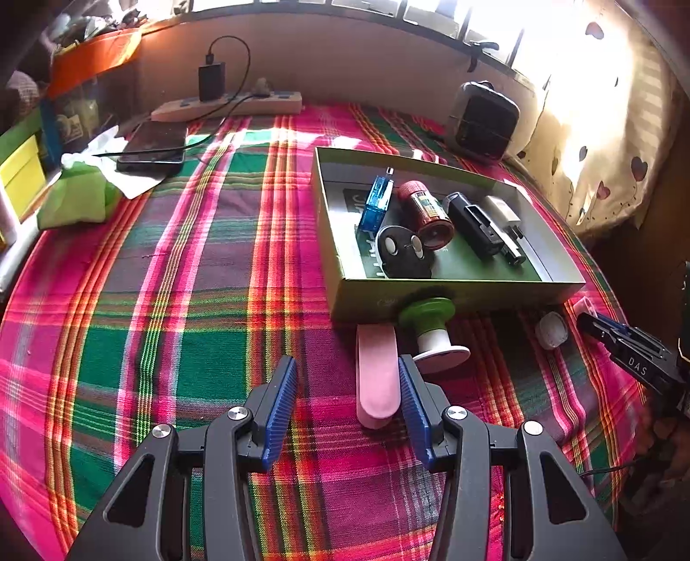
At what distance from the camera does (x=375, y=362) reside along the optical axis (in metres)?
0.119

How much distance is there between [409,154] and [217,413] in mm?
345

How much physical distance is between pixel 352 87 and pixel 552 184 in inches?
20.25

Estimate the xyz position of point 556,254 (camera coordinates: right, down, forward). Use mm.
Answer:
(222, -40, 210)

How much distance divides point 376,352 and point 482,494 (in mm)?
84

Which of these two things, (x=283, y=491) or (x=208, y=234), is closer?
(x=283, y=491)

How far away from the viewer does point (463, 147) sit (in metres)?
0.358

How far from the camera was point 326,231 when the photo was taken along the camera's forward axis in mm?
151

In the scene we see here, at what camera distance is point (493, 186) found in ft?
0.824

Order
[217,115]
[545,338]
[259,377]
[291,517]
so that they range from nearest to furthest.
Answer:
[291,517] → [259,377] → [545,338] → [217,115]

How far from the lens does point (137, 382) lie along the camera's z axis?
0.103m

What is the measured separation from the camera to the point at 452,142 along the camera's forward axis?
36.1 centimetres

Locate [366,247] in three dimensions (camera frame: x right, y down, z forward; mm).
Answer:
(16, -32, 184)

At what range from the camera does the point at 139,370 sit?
10.7cm

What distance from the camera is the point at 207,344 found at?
0.411 feet

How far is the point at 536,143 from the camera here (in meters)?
0.449

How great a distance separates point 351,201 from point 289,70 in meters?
0.400

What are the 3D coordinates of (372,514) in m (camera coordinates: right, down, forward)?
(0.013, 0.101, 0.091)

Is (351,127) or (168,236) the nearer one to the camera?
(168,236)

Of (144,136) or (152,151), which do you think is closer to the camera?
(152,151)

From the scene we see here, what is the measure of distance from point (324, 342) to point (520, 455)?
0.107 m

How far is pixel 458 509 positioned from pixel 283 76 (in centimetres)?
59.5

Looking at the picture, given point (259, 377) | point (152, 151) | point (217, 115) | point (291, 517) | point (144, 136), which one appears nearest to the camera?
point (291, 517)
